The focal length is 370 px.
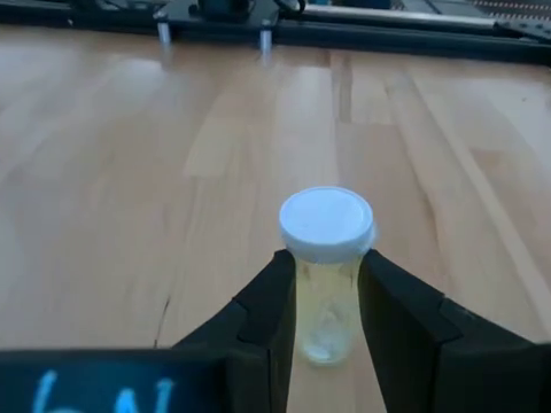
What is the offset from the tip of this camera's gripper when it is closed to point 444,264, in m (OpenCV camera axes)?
(0.065, 0.011, 0.067)

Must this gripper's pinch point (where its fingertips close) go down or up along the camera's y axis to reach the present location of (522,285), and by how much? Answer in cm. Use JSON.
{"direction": "down", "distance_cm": 1.9}

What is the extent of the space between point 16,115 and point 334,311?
10.85 inches

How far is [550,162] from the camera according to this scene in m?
0.245

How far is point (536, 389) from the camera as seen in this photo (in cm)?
4.0

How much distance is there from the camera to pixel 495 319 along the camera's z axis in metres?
0.152

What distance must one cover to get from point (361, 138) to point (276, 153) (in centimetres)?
6.5

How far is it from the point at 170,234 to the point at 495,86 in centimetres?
33.4

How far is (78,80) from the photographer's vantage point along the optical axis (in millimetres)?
322

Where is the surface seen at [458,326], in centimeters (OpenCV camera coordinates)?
(3.1, 2.0, 6.1)

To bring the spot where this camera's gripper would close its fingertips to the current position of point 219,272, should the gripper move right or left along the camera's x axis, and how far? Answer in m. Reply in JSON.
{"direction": "left", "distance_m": 0.042}

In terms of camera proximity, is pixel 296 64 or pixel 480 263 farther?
pixel 296 64

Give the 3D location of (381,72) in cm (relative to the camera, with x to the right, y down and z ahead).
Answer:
(10.5, -13.2, 35.9)

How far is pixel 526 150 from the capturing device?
256 millimetres

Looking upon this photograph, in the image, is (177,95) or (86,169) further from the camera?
(177,95)

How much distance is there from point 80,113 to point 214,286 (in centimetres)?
19.4

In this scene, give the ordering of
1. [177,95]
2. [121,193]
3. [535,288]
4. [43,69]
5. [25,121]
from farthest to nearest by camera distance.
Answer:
[43,69] → [177,95] → [25,121] → [121,193] → [535,288]

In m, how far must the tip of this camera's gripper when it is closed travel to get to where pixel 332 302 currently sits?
0.014

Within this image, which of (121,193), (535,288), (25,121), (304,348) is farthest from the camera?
(25,121)

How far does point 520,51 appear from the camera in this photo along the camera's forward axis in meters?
0.389

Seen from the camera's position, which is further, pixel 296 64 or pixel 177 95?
pixel 296 64

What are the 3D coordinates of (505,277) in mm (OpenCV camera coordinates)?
(110, 34, 170)

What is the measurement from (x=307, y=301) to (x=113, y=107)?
9.47 inches

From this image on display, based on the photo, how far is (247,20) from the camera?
393 mm

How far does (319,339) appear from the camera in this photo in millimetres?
132

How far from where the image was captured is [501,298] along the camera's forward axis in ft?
0.525

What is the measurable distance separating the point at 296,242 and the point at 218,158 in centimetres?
15.1
